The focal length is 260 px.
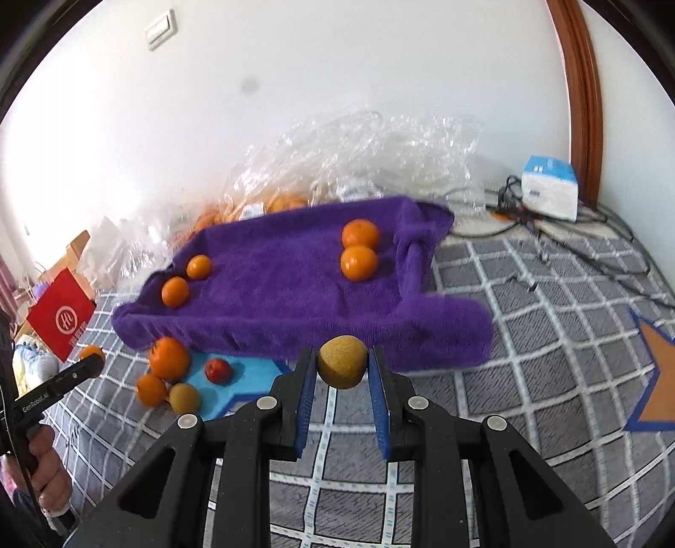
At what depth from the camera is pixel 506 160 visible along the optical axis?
1.249 feet

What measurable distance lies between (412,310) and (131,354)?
1.060 ft

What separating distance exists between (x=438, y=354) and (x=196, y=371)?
204mm

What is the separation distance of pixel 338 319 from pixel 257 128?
1.436ft

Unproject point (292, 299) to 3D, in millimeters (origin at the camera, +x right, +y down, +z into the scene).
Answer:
(-43, 24, 248)

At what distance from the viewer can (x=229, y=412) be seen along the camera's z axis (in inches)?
6.54

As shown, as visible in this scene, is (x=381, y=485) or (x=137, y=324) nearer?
(x=381, y=485)

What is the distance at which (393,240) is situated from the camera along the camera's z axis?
287 millimetres

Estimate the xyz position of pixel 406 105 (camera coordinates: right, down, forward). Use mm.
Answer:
(116, -291, 370)

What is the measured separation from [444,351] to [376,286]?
0.095m

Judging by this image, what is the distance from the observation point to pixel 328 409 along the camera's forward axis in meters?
0.156

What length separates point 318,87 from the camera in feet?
1.229

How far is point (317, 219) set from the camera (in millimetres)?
342

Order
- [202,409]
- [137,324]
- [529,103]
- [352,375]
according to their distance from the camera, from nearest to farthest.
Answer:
[352,375] → [202,409] → [137,324] → [529,103]

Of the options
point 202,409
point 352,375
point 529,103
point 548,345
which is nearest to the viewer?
point 352,375

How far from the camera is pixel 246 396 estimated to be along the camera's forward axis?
0.576ft

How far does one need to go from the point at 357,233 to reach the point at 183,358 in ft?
0.693

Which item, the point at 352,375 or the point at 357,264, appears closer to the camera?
the point at 352,375

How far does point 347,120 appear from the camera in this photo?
1.289 feet

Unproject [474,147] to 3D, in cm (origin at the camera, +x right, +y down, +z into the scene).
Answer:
(20.7, -19.6, 32.7)

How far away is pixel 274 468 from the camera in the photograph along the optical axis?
0.413ft

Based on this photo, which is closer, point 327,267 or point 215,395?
point 215,395

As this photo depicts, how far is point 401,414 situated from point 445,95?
47.5cm
